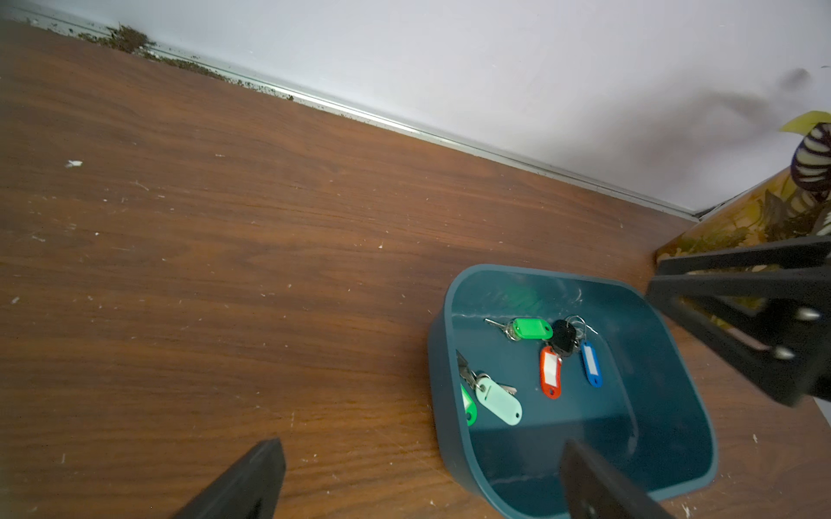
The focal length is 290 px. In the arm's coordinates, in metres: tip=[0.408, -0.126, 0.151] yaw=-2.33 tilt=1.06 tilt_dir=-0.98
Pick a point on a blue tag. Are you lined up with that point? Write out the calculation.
Blue tag: at (590, 355)
Going straight down, the gripper lands at: (346, 461)
Gap right in the picture ≈ 0.246 m
Gap up in the picture ≈ 0.093 m
Picture right, in the arm's axes = (cos(yaw), sin(yaw)) = (cos(-2.33), sin(-2.33)) = (-0.688, -0.725)
Picture up, in the arm's axes = (-sin(yaw), cos(yaw)) = (0.725, -0.688)
Move = gap right * picture right + gap up * picture up = 0.246 * (-0.688, -0.725) + 0.093 * (0.725, -0.688) = (-0.102, -0.242) m
Target = tip + move = (0.408, -0.126) + (-0.102, -0.242) = (0.306, -0.368) m
Distance to move = sqrt((-0.102)^2 + (-0.242)^2) = 0.263 m
Lined up (within 0.02 m)? 0.263 >= 0.02, so no
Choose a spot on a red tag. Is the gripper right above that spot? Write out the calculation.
Red tag: at (549, 359)
Going straight down, the gripper lands at: (346, 461)
Gap right in the picture ≈ 0.191 m
Gap up in the picture ≈ 0.083 m
Picture right, in the arm's axes = (cos(yaw), sin(yaw)) = (cos(-2.33), sin(-2.33)) = (-0.688, -0.725)
Picture up, in the arm's axes = (-sin(yaw), cos(yaw)) = (0.725, -0.688)
Move = gap right * picture right + gap up * picture up = 0.191 * (-0.688, -0.725) + 0.083 * (0.725, -0.688) = (-0.071, -0.196) m
Target = tip + move = (0.408, -0.126) + (-0.071, -0.196) = (0.337, -0.322) m
Distance to move = sqrt((-0.071)^2 + (-0.196)^2) = 0.208 m
Lined up (within 0.02 m)? 0.208 >= 0.02, so no
